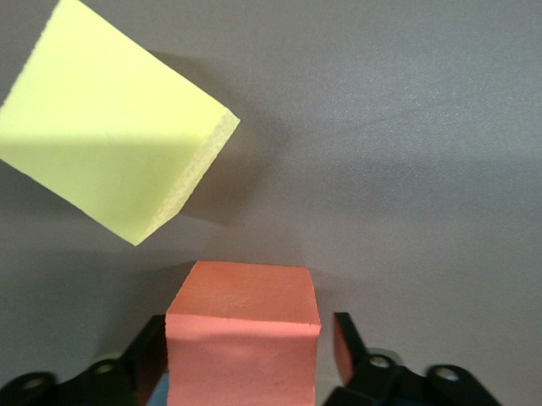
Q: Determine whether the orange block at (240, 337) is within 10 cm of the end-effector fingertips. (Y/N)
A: Y.
